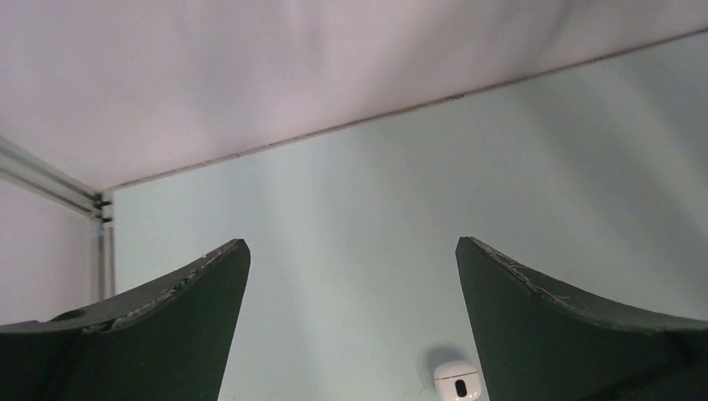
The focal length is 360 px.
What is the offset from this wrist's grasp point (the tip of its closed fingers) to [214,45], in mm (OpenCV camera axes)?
(-154, -189, 241)

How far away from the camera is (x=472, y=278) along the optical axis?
0.130 m

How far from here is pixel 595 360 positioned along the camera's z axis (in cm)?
6.4

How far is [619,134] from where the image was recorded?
56.6 centimetres

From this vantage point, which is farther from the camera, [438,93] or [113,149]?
[438,93]

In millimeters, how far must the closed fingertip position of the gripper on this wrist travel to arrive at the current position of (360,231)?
374

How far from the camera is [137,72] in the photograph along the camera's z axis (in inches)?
15.42

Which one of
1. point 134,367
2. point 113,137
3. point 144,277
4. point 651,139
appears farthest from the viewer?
point 651,139

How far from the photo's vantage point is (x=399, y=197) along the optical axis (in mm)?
540

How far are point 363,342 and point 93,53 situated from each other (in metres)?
0.443

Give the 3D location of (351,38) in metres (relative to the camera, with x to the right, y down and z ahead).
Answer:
(-0.007, -0.197, 0.435)

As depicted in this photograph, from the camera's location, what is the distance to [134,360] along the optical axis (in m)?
0.073

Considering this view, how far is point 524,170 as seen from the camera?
549 mm

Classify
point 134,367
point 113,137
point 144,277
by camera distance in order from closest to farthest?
point 134,367 < point 113,137 < point 144,277

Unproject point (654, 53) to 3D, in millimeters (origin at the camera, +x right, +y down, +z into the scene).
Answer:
(523, -258, 624)

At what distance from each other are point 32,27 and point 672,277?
2.565ft

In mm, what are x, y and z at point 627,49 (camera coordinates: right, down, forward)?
(476, -266, 625)

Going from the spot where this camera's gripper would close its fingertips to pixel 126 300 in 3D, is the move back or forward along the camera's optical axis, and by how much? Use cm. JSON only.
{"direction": "back", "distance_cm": 6.6}

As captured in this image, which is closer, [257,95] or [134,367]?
[134,367]

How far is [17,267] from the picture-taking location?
434mm

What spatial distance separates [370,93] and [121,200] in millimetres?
417

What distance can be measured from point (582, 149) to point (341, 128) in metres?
0.383

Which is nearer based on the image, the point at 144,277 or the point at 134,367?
the point at 134,367

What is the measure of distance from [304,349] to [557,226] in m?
0.392

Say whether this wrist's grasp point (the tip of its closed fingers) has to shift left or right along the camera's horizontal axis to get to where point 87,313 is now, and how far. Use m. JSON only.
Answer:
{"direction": "left", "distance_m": 0.055}

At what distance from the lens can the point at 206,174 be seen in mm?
565

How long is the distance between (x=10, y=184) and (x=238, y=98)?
0.308 metres
